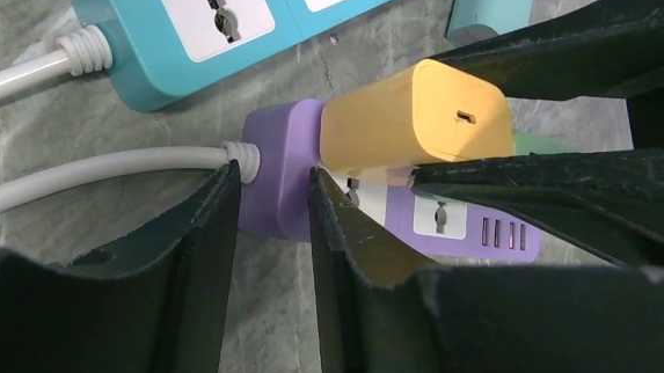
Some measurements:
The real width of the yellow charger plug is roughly 2.5 cm.
